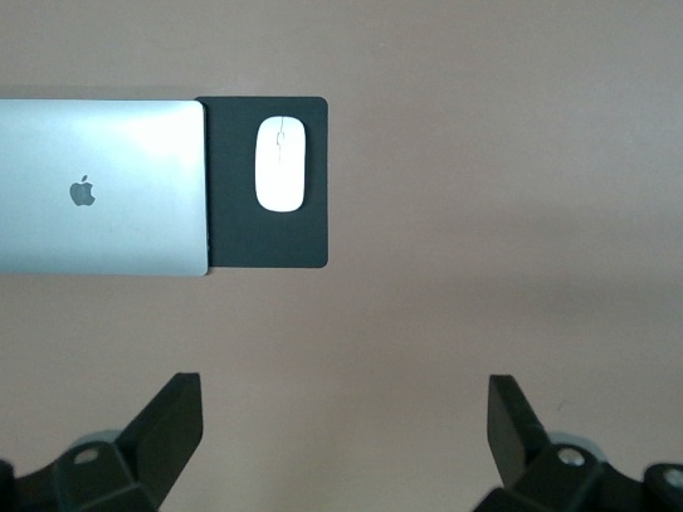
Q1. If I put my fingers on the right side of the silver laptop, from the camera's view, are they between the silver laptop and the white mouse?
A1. Yes

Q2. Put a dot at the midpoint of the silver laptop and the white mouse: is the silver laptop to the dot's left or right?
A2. Left

